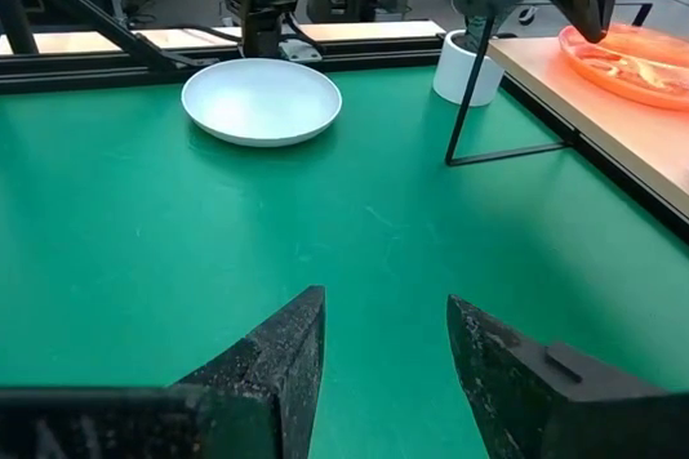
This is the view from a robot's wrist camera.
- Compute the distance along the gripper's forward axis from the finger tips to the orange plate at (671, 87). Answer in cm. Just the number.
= 26.8
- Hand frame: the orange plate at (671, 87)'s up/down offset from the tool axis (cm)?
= 4.5 up
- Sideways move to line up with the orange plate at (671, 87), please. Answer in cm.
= 26.3 to the right
